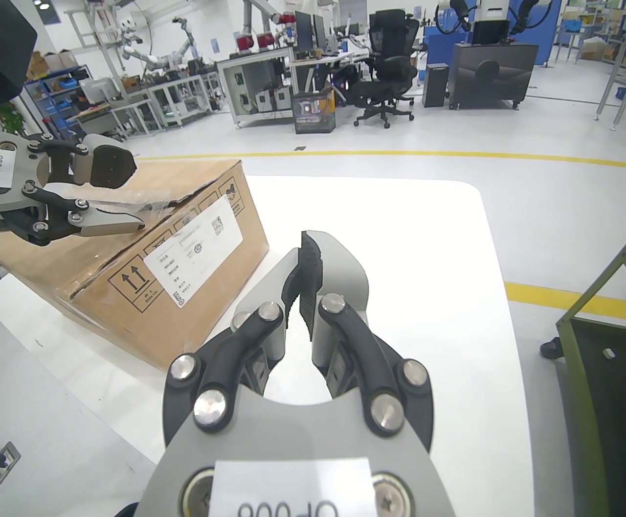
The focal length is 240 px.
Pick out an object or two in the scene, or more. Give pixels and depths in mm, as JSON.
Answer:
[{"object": "white label", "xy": [197, 246], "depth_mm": 275}, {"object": "box", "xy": [185, 179], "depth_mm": 297}]

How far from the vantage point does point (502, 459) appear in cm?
17.9

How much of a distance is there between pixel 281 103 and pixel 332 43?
1.495 meters

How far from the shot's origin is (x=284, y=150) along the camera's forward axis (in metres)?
2.498

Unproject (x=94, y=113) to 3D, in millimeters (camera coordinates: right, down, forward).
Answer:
(-3607, -2355, 3716)

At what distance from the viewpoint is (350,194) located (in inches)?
20.57

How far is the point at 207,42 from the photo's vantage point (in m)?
4.900

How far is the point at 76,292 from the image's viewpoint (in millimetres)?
173

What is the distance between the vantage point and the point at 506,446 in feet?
0.605

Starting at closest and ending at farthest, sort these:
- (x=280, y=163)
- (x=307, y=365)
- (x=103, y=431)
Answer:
(x=307, y=365)
(x=103, y=431)
(x=280, y=163)

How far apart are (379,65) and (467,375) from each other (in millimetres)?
3379

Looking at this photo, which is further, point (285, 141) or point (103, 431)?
point (285, 141)

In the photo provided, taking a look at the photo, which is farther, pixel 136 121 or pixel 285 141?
pixel 136 121

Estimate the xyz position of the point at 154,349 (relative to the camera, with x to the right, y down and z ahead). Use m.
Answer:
(-0.159, 0.102, 0.241)

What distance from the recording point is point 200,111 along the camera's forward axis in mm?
4426

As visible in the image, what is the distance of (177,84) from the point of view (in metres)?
4.037

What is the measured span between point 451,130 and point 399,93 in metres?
0.776

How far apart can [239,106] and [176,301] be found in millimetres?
3794
